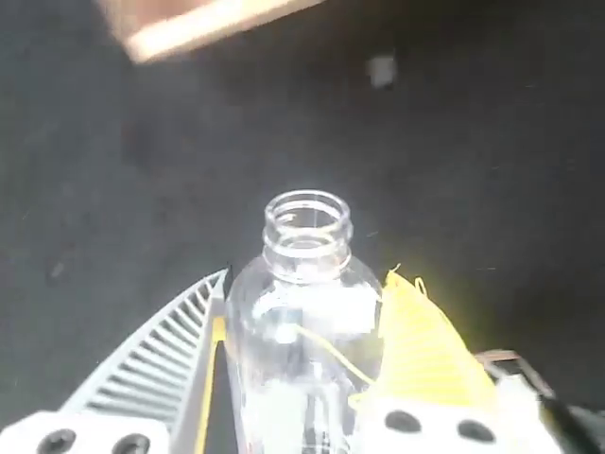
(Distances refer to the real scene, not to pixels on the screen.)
Estimate the distance that separates the spot at pixel (285, 113) and the spot at pixel (417, 343).
Answer: 5.4 inches.
Estimate the distance that separates the spot at pixel (403, 206) and the spot at pixel (579, 271).
Answer: 3.5 inches.
Estimate the distance that separates the spot at pixel (346, 29) and the spot at pixel (592, 383).
Answer: 8.4 inches.
Camera-to-spot at pixel (285, 113) range?
Answer: 8.1 inches.
how far away is the spot at pixel (579, 271) from the camera in this shot
Answer: 8.1 inches.
which one is more distant the spot at pixel (346, 29) or the spot at pixel (231, 249)
Answer: The spot at pixel (231, 249).
